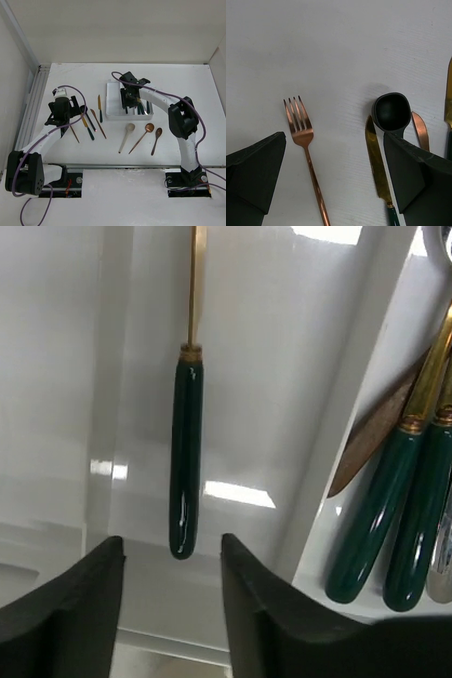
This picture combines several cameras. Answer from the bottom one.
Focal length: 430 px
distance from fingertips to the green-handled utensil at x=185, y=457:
35 mm
